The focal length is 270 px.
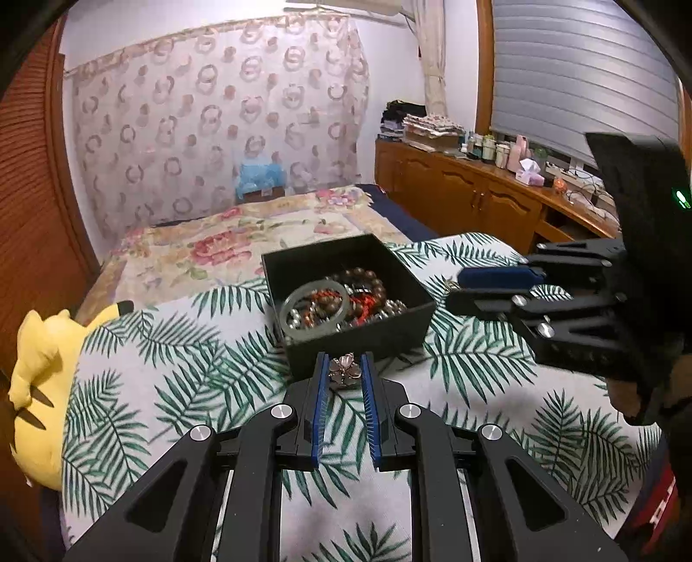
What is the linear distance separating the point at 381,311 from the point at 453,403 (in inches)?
4.22

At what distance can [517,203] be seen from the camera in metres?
1.066

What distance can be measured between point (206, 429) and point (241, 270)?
0.837 m

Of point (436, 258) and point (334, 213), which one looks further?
point (334, 213)

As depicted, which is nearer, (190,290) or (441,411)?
(441,411)

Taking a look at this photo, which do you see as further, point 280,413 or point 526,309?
point 526,309

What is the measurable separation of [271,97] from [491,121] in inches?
62.58

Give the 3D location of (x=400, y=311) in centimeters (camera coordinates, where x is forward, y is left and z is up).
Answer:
(25.3, -5.2, -1.6)

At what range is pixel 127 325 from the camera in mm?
253

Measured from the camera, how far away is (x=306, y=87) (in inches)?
59.44

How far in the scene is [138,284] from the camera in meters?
0.747

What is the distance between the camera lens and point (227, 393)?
0.663ft

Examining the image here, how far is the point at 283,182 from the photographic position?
180.4 centimetres

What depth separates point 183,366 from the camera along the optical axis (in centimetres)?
21.8

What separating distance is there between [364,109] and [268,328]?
2152mm

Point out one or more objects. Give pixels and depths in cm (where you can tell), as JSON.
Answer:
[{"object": "pink flower-shaped ornament", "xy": [344, 372], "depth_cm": 13.5}, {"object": "pale green bangle", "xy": [315, 310]}, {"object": "yellow plush toy", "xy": [43, 376]}, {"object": "black box", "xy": [389, 342], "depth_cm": 22.0}, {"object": "palm-leaf cloth", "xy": [182, 389], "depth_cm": 19.8}, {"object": "floral bedspread", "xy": [242, 242], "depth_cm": 99.4}]

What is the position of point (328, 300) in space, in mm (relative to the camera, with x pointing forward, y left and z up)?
(256, 17, -6)

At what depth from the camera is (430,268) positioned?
347 millimetres
